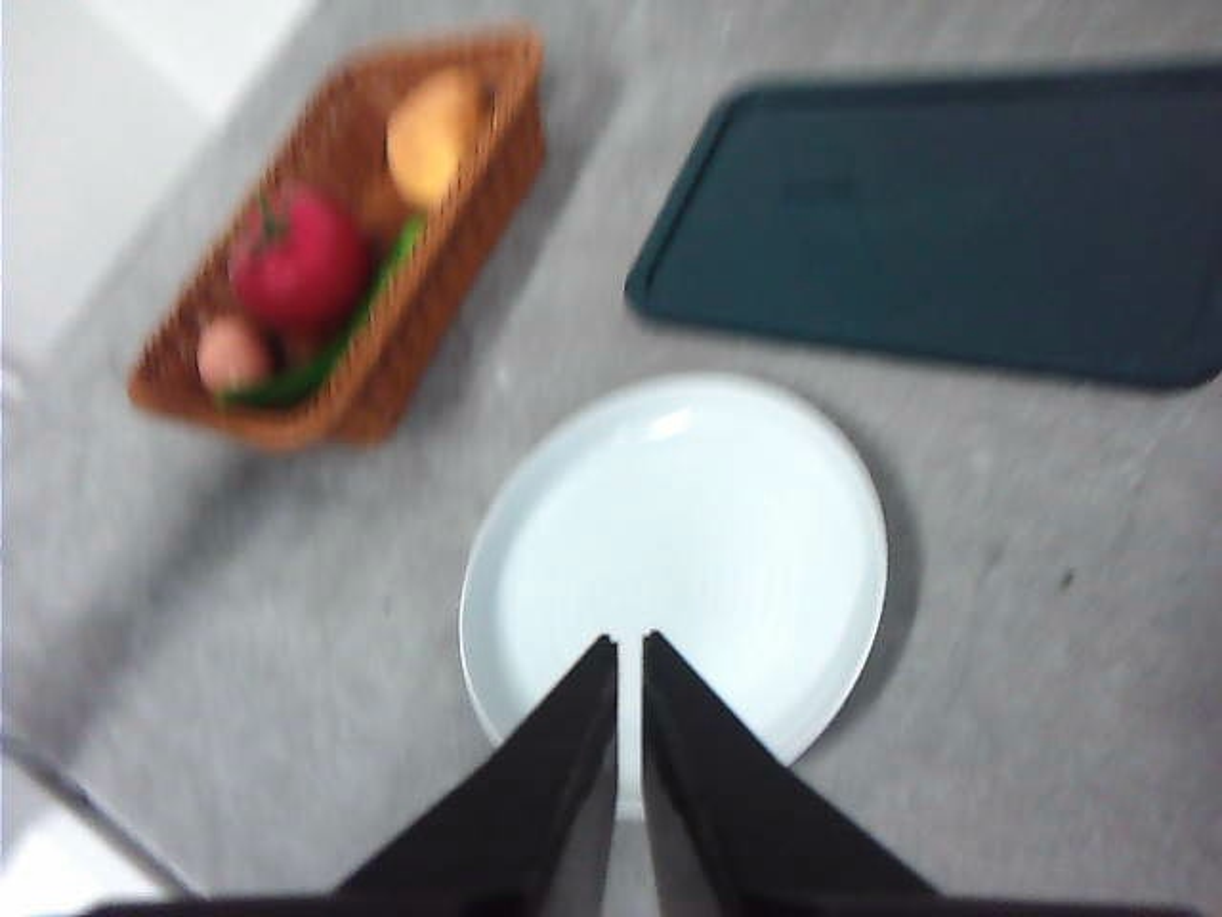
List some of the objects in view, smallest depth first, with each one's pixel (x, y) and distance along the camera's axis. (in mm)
- dark green tray: [1062, 224]; 360 mm
- white plate: [728, 518]; 365 mm
- green vegetable: [287, 388]; 482 mm
- yellow fruit: [432, 130]; 512 mm
- brown wicker basket: [337, 146]; 595 mm

